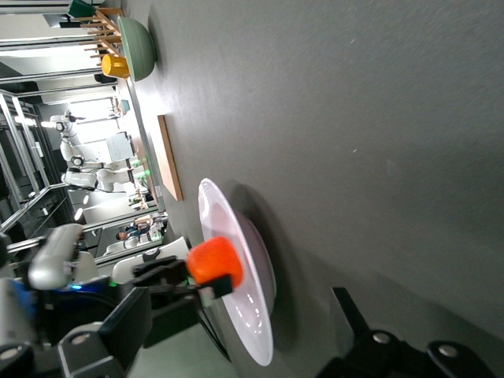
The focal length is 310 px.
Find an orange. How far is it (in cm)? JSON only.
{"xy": [214, 262], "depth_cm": 35.1}
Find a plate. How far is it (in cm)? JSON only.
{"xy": [256, 331], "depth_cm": 34.6}
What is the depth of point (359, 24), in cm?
13.5
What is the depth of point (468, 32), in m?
0.10
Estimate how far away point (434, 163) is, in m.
0.12
